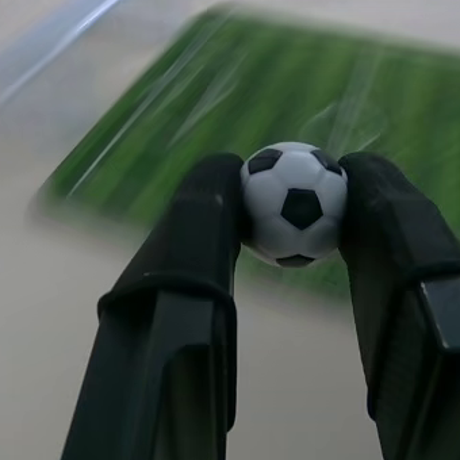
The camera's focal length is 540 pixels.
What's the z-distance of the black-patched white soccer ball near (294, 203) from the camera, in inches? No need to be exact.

About 3 inches.

